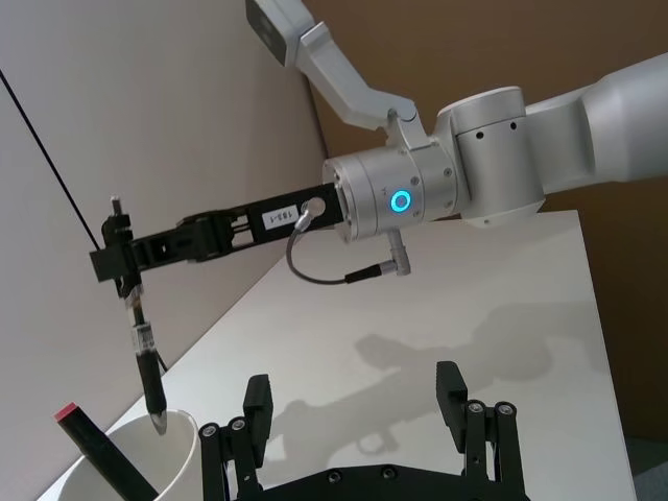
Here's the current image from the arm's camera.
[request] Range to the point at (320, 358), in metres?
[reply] Looks like 0.497 m.
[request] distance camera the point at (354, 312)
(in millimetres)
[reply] It's 576 mm away.
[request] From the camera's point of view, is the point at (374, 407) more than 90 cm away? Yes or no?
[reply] No.
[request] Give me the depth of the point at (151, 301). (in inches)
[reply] 20.9 in, roughly.
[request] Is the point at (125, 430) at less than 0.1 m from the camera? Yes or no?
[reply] No.
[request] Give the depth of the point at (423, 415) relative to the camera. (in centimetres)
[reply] The depth is 39.3 cm.
